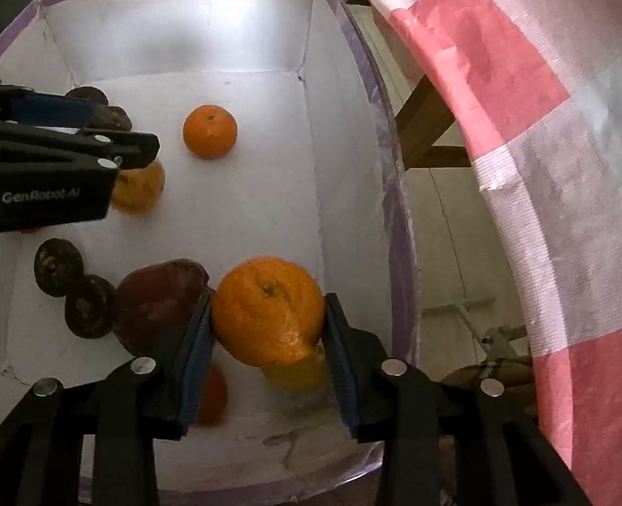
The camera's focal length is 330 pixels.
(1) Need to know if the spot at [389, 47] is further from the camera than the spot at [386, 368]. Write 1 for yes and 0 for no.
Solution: 1
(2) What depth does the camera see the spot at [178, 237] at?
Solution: 9 inches.
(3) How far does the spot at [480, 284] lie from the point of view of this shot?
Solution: 31 inches.
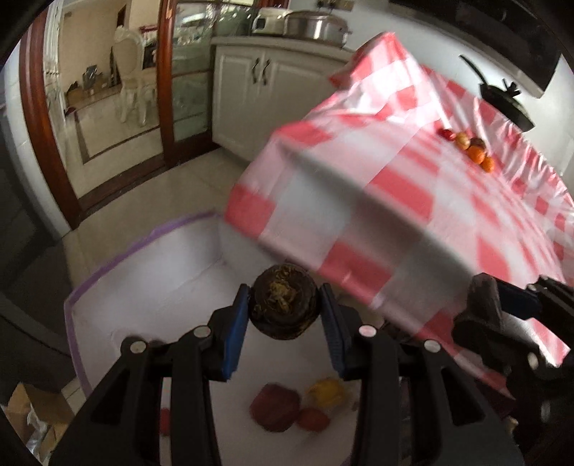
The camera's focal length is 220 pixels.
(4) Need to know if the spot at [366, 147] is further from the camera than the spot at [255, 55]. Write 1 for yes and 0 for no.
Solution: 0
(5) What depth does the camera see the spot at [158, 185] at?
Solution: 44 inches.
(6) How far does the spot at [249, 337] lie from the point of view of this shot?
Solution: 11 inches.
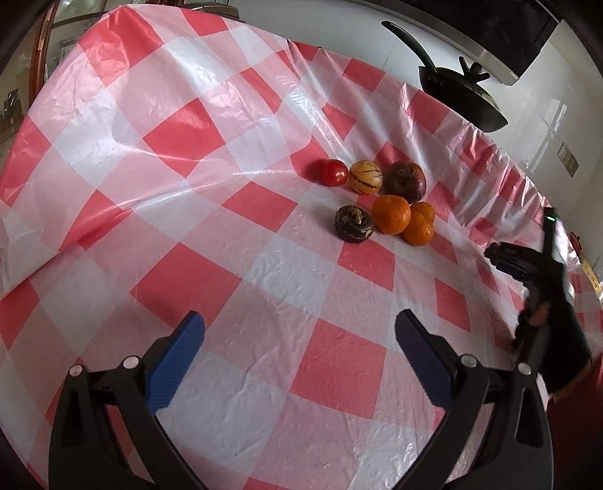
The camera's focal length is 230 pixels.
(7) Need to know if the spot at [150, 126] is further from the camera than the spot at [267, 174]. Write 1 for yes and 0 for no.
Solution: 0
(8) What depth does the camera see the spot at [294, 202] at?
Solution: 9 inches.
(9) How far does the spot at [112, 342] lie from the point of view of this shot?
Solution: 4 inches.
